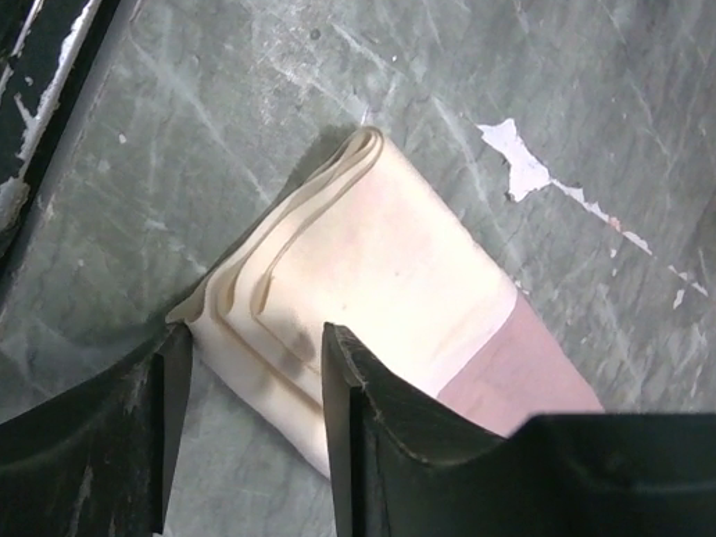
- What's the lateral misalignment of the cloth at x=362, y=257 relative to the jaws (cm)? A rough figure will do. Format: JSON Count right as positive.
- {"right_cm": 3}
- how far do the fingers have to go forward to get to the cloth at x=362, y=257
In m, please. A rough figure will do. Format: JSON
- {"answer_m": 0.02}
